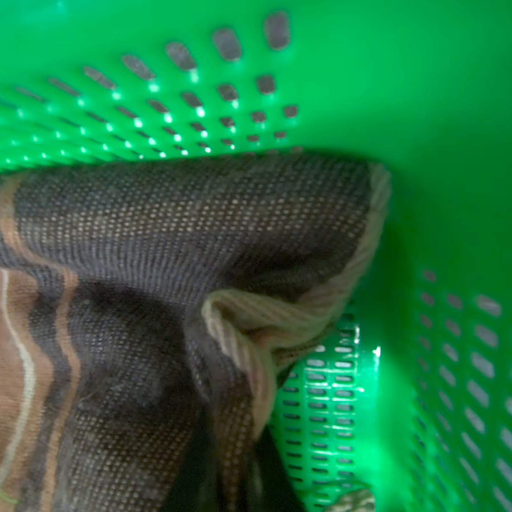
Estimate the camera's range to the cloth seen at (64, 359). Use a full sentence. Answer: Measured from the camera, the cloth seen at (64, 359) is 11.9 cm away.
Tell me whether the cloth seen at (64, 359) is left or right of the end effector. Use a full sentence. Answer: To bring the tool in line with the cloth seen at (64, 359), nudge it left.
